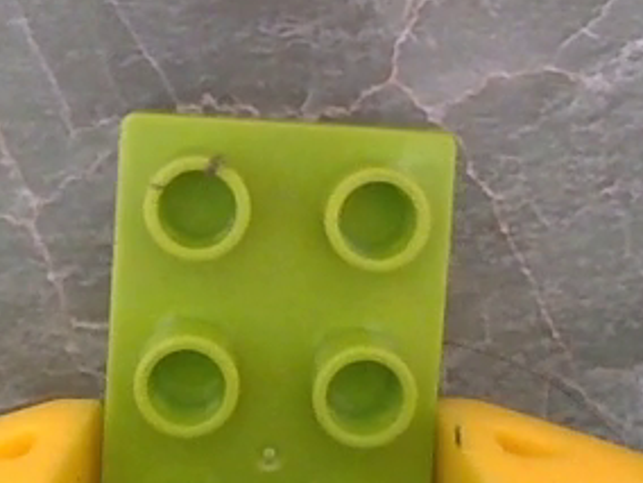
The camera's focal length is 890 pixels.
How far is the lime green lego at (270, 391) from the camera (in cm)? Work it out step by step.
Physical size ≈ 3.2 cm
Edge pixels: (106, 381), (438, 402)
Apparent size = √((438 − 106)² + (402 − 381)²) = 333 px
Depth = focal length × physical size / apparent size = 890 × 3.2 / 333 = 8.6 cm
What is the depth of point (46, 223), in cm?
9.3
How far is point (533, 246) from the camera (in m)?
0.093
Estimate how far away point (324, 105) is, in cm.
9.3
